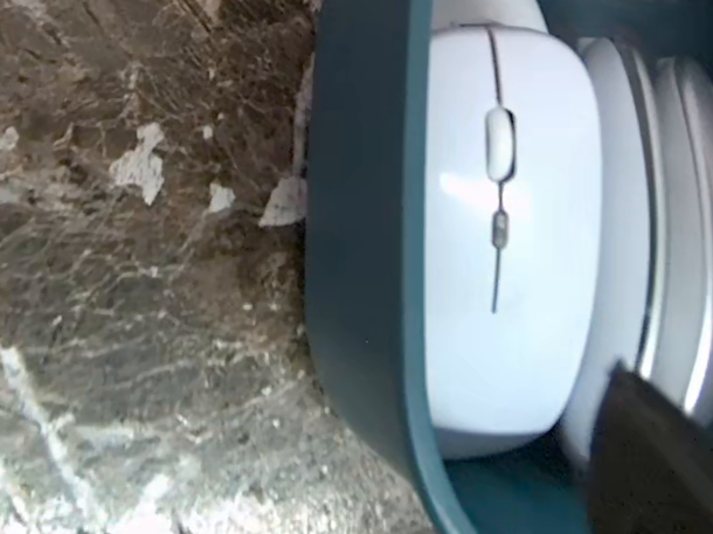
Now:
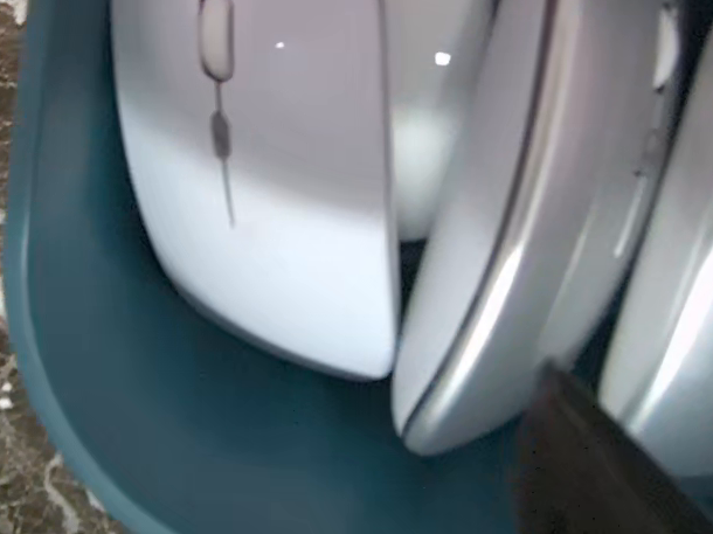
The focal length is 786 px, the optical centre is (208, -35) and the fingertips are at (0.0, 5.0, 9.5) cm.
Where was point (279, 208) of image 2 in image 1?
[534, 284]
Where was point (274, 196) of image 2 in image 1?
[530, 276]
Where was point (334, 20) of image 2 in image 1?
[576, 122]
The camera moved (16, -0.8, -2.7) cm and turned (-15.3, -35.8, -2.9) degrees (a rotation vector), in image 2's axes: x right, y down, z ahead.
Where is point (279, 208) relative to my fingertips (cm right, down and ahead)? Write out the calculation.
Match in image 1: (534, 284)
Lens distortion: small
Without the rotation = (534, 284) rotated by (15.3, 35.8, 2.9) degrees = (1342, 223)
Disparity in x = 1342 - 279 = 1063 px
Pixels from centre = 1342 - 208 = 1134 px
Depth = (focal length * move right - pixels from centre * move ahead) / disparity = (786 * 16 - 1134 * (-2.7)) / 1063 = (12576 - (-3061.8)) / 1063 = 15637.8 / 1063 = 14.7 cm
Right of the camera ~ 1.4 cm
Down from the camera ~ 4.3 cm
Offset = (right, down, depth) - fingertips = (1.4, 4.3, 14.7) - (0.0, 5.0, 9.5) = (1.4, -0.7, 5.2) cm
If I closed now, would that point be between the fingertips? no
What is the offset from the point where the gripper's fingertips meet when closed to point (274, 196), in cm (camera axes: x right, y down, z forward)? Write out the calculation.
Match in image 1: (530, 276)
Lens distortion: small
Without the rotation = (530, 276) rotated by (15.3, 35.8, 2.9) degrees = (1336, 210)
Disparity in x = 1336 - 274 = 1062 px
Pixels from centre = 1336 - 208 = 1128 px
Depth = (focal length * move right - pixels from centre * move ahead) / disparity = (786 * 16 - 1128 * (-2.7)) / 1062 = (12576 - (-3045.6)) / 1062 = 15621.6 / 1062 = 14.7 cm
Right of the camera ~ 1.2 cm
Down from the camera ~ 4.1 cm
Offset = (right, down, depth) - fingertips = (1.2, 4.1, 14.7) - (0.0, 5.0, 9.5) = (1.2, -0.9, 5.2) cm
If I closed now, would that point be between the fingertips? no
